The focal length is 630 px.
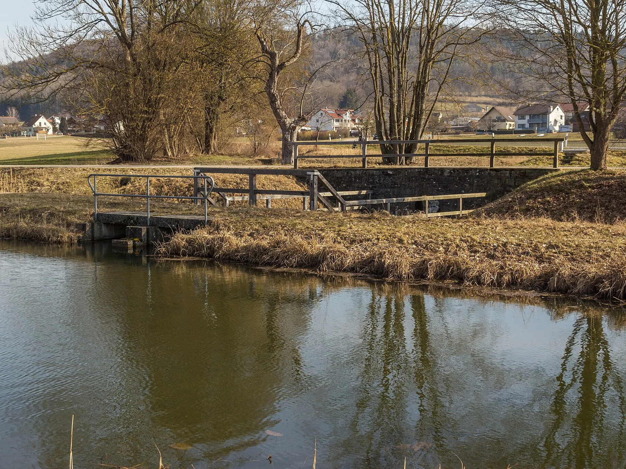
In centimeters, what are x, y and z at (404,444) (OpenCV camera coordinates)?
(74, 170, 514)

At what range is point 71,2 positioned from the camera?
27.1 metres

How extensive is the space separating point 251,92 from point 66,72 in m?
10.2

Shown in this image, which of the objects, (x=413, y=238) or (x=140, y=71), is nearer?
(x=413, y=238)

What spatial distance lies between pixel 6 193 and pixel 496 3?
638 inches

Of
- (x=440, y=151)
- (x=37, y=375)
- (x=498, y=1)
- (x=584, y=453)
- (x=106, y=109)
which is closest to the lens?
(x=584, y=453)

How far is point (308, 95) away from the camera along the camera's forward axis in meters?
35.3

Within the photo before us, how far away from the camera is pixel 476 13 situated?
77.9ft

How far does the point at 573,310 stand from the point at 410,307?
2355 millimetres

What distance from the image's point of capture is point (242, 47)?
3005cm

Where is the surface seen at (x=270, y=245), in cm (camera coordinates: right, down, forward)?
(-85, 21, 1261)

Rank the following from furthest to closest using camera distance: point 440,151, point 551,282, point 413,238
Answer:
point 440,151
point 413,238
point 551,282

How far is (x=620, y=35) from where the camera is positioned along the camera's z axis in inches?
682

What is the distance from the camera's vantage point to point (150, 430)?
538 centimetres

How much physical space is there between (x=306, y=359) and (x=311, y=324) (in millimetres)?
1483

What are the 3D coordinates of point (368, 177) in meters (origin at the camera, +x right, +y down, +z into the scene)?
(2.01, -2.06, 23.08)

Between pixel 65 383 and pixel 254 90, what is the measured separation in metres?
29.3

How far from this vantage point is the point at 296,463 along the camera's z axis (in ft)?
15.9

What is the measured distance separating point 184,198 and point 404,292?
6.07 m

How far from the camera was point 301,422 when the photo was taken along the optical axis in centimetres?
555

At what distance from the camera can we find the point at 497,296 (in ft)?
33.0

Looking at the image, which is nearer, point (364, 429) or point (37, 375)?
point (364, 429)
